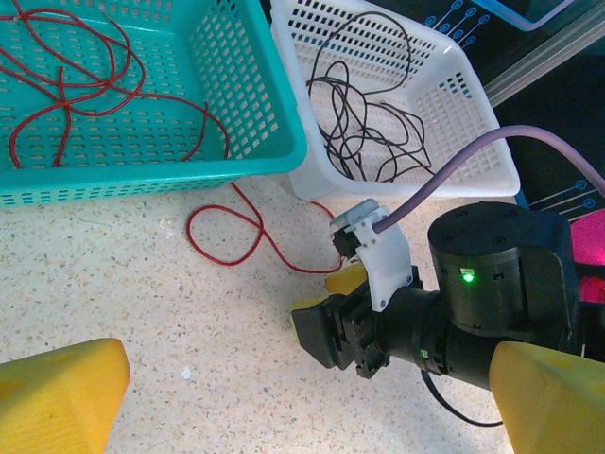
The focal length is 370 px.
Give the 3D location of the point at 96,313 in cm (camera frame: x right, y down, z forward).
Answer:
(-15.9, 6.7, 28.2)

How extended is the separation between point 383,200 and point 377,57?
213 millimetres

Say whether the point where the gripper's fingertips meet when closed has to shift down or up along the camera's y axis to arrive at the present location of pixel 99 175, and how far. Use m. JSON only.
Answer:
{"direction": "up", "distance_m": 0.064}

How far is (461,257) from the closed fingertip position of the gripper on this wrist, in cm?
13.3

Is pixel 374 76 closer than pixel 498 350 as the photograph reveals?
No

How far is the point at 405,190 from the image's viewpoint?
0.37 meters

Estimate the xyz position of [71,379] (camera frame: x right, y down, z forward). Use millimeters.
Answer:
(-47, 31, 74)

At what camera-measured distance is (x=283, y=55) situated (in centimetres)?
34.7

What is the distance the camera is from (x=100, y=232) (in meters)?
0.30

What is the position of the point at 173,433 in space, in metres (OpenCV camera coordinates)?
(-0.099, 0.159, 0.280)

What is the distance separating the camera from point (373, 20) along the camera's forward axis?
475 mm

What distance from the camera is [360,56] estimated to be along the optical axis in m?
0.52

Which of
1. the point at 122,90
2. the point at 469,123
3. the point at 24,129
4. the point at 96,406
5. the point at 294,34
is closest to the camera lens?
the point at 96,406

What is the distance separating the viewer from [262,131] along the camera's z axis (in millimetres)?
338

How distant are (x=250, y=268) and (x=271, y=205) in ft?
0.25

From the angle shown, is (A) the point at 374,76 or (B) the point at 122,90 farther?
(A) the point at 374,76

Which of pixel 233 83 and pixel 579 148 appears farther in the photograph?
pixel 579 148

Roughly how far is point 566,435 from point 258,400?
29.1 cm

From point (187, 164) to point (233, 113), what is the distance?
13.4 cm

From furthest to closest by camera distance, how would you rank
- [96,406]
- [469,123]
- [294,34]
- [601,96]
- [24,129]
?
[601,96] → [469,123] → [294,34] → [24,129] → [96,406]

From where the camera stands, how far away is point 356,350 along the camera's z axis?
276mm

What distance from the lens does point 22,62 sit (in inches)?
12.43

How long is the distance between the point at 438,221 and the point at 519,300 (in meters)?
0.06

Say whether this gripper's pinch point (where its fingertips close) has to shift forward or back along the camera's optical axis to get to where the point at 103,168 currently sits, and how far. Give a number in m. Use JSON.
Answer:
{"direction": "forward", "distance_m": 0.127}

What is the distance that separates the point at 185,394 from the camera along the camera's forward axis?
294 mm

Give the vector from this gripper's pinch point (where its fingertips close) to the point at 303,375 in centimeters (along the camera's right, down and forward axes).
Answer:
(0.0, 10.9, 25.9)

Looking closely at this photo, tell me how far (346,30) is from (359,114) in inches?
4.40
